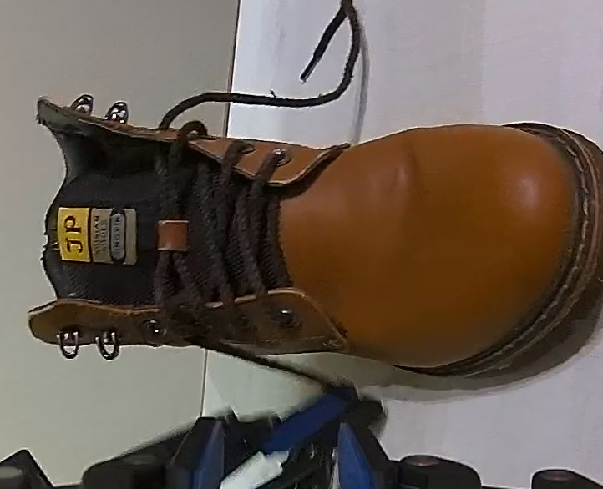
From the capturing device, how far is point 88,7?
5.235 ft

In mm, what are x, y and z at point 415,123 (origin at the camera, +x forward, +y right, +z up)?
(340, 64, 68)

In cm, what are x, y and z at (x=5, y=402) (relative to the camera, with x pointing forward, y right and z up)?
(151.0, -80.2, -41.8)

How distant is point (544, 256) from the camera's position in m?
0.20

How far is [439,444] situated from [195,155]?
18.6 cm

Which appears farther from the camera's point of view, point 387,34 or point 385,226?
point 387,34

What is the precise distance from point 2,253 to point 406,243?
59.37 inches

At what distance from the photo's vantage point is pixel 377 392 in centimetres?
34.2

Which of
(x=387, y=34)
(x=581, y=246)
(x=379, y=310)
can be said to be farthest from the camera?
(x=387, y=34)

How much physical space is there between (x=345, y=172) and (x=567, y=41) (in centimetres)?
11.9

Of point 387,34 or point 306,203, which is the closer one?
point 306,203

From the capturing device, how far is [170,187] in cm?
28.5

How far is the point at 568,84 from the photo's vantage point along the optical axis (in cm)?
25.2

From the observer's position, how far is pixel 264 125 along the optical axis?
0.50 meters

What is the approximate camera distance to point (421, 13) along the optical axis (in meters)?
0.34

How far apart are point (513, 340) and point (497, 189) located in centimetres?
5.8

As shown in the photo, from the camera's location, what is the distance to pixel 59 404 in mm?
1604

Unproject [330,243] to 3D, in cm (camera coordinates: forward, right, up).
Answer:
(25.8, 1.2, 0.1)

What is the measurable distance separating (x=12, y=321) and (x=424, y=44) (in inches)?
58.39

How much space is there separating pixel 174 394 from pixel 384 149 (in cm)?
168.7

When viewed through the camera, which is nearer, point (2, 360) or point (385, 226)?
point (385, 226)

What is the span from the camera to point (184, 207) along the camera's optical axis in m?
0.29

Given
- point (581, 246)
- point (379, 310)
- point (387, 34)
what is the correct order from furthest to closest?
1. point (387, 34)
2. point (379, 310)
3. point (581, 246)
